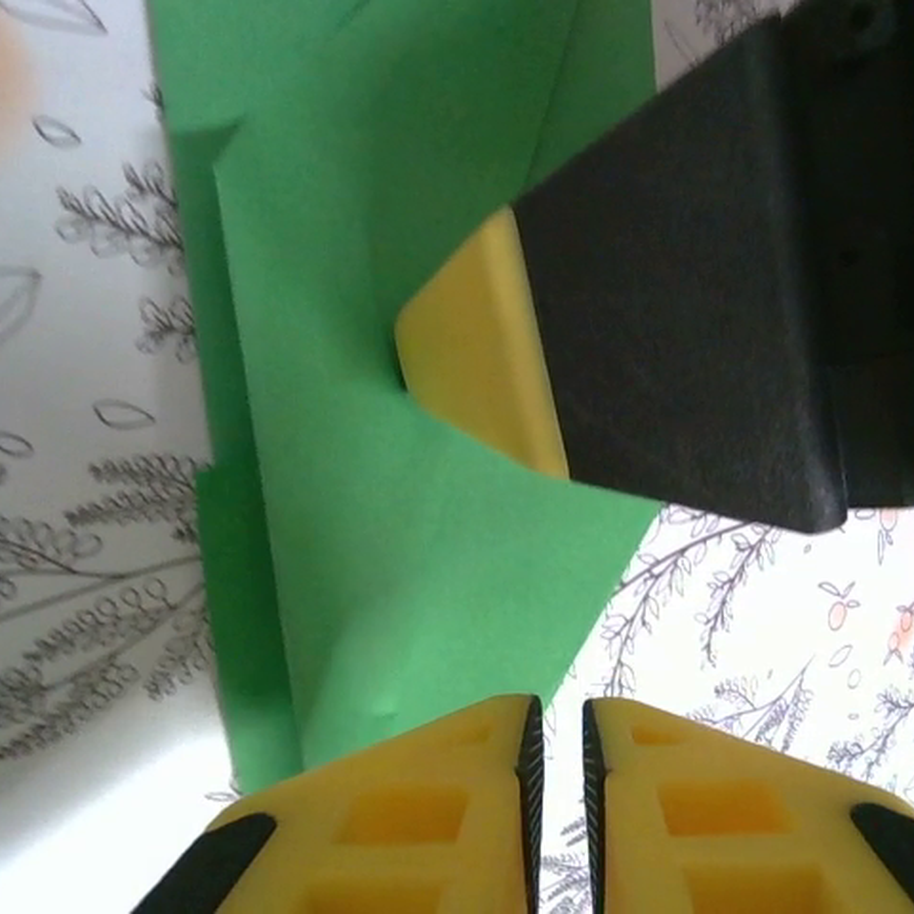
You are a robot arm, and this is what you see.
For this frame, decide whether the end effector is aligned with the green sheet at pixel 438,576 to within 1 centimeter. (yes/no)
no
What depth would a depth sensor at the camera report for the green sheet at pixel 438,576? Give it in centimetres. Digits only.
13.2
